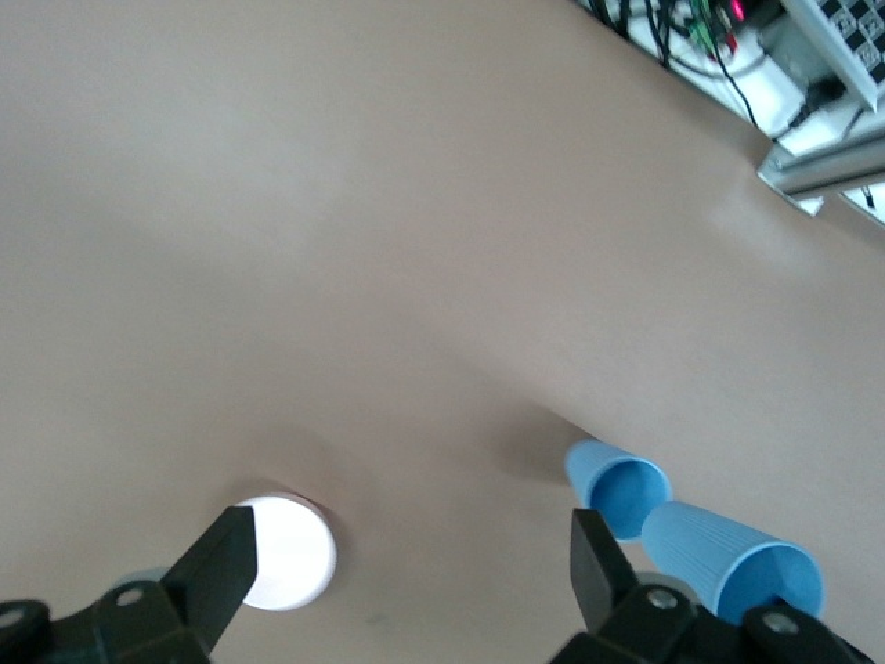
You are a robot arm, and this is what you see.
* **fingers-to-cup near [733, 560] vertical offset, tool frame:** 4.0 inches down
* **range to the cup near [733, 560]:** 13.8 inches
* **lateral correction for the cup near [733, 560]:** Right
